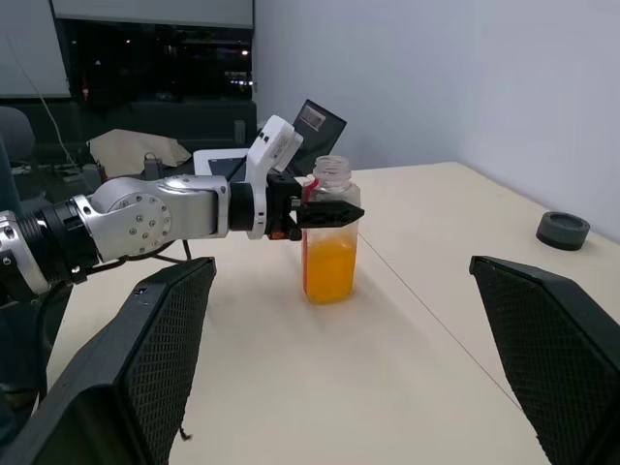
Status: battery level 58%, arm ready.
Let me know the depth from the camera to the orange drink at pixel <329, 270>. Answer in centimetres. 40.5 cm
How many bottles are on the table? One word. One
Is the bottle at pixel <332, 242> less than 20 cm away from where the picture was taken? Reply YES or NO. NO
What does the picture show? A robot arm is gripping a clear bottle of orange liquid on a pale table, with two black gripper fingers in the foreground.
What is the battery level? It is 58%.
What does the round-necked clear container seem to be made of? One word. Plastic
